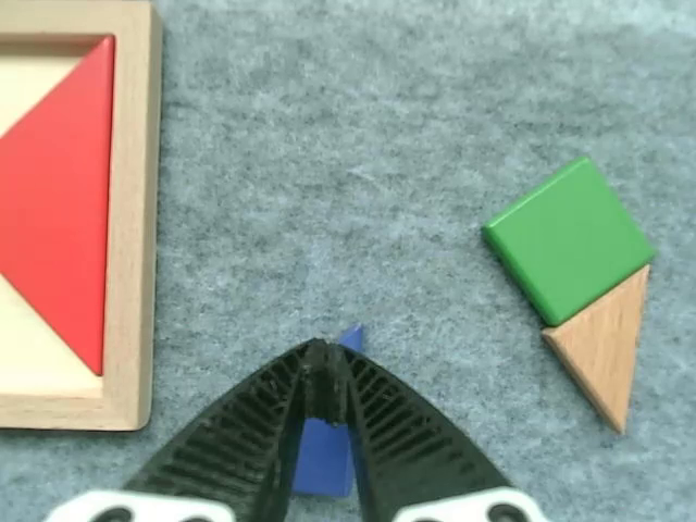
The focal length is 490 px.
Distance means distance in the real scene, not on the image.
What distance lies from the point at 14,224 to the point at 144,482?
3.68 inches

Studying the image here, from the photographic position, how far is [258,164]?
0.476 ft

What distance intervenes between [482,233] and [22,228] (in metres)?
0.129

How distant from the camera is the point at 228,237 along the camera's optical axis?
144mm

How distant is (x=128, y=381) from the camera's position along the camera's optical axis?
134 millimetres

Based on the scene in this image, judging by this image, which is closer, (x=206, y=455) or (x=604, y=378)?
(x=206, y=455)

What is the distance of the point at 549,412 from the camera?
0.469ft

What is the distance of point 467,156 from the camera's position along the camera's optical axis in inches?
5.72

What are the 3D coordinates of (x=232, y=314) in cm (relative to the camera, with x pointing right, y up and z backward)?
(-3.8, -1.6, -14.4)

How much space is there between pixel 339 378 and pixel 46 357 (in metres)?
0.090

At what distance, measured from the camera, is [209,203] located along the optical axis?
5.70 inches

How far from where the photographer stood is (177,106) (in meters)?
0.146

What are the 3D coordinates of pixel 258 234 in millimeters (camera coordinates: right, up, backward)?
(-30, 8, -144)

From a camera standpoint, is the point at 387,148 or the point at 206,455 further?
the point at 387,148

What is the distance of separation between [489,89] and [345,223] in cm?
5.8

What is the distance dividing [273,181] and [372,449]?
3.34 inches

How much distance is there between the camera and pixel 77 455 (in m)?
0.142

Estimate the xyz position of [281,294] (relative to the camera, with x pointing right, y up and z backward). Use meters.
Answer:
(-0.023, -0.010, -0.144)

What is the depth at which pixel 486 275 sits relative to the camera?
144mm

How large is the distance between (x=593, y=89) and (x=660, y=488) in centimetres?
11.8
